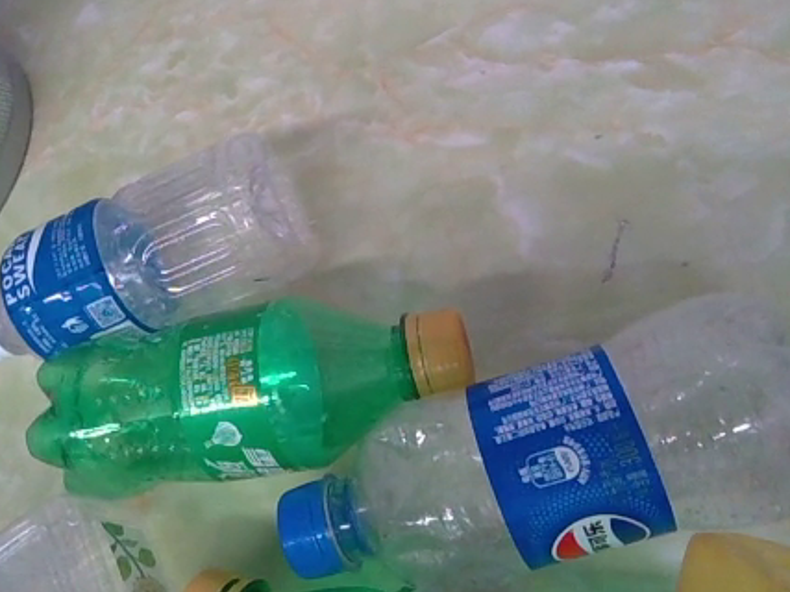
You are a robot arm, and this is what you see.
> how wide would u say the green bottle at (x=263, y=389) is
5.5 centimetres
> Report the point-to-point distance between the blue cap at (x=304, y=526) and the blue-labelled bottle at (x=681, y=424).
11.3 centimetres
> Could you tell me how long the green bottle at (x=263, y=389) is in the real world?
15.6 centimetres
